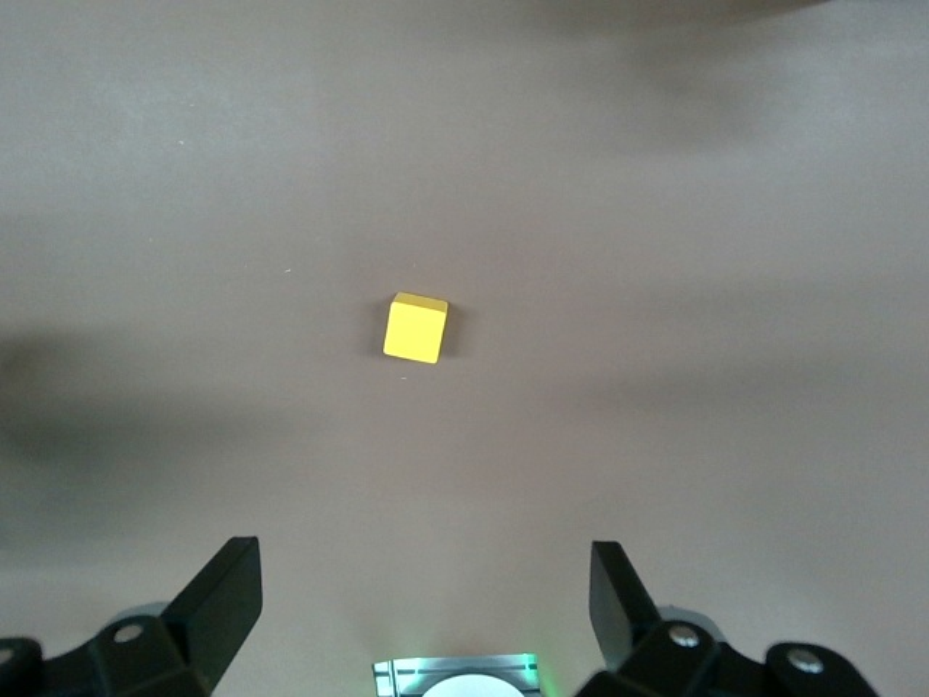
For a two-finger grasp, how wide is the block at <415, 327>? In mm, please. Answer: 51 mm
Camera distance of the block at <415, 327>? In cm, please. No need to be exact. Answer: 50 cm
